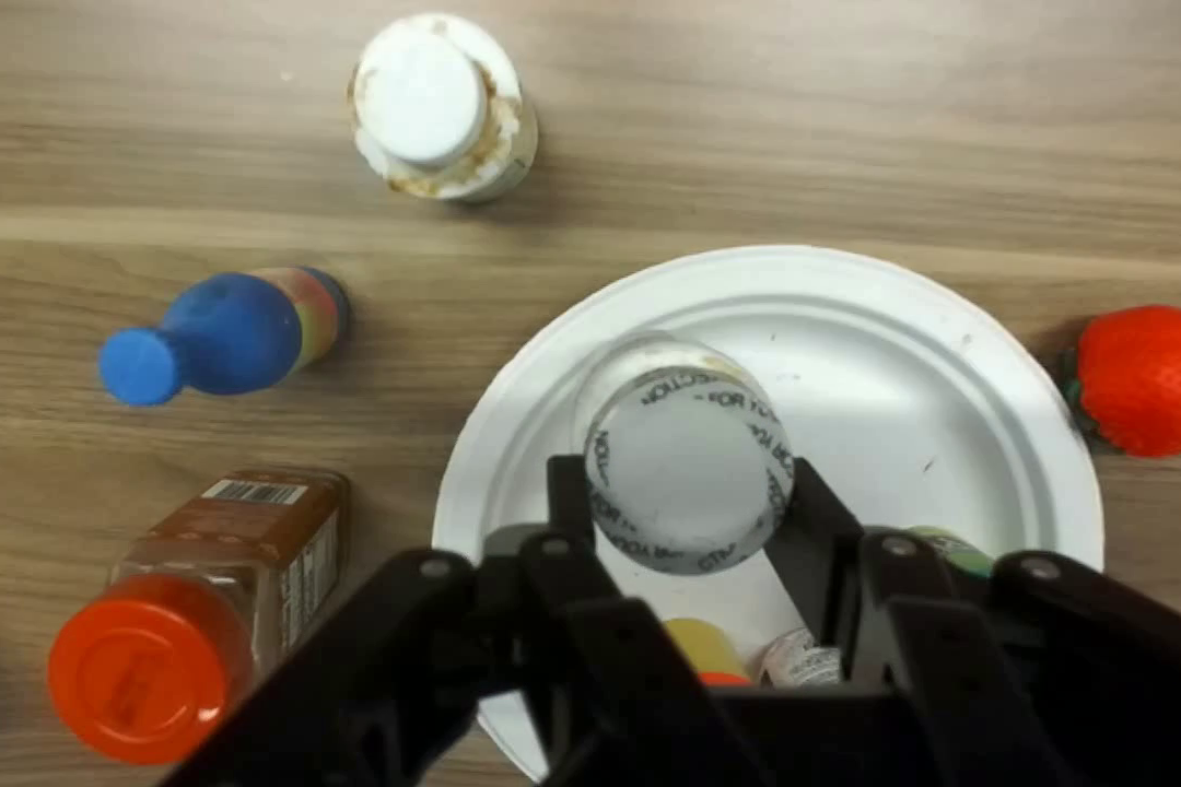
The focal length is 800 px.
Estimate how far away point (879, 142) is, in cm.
25.3
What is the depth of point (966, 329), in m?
0.245
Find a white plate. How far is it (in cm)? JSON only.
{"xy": [912, 395], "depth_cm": 26.5}
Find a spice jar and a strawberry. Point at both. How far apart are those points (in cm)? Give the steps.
Spice jar: at (194, 624), depth ≈ 18.5 cm
Strawberry: at (1150, 364), depth ≈ 22.5 cm
Difference across the image ≈ 25.9 cm
Depth difference = 22.5 - 18.5 = 4.0 cm
Total distance = sqrt(difference across the image^2 + depth difference^2) = sqrt(25.9^2 + 4.0^2) = 26.2 cm
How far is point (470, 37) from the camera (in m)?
0.181
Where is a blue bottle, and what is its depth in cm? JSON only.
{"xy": [256, 320], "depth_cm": 20.3}
